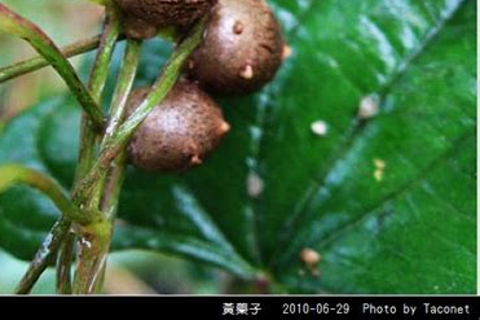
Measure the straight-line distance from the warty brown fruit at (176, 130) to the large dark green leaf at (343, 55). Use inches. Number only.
2.0
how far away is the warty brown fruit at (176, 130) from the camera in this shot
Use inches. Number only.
9.8
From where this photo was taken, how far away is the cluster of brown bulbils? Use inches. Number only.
10.0
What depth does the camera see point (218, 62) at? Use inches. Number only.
10.1
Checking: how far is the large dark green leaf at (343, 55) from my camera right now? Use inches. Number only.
11.2
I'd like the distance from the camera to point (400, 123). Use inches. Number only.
11.0
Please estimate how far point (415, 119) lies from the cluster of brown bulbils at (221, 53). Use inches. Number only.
1.8
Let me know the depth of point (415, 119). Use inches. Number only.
10.9
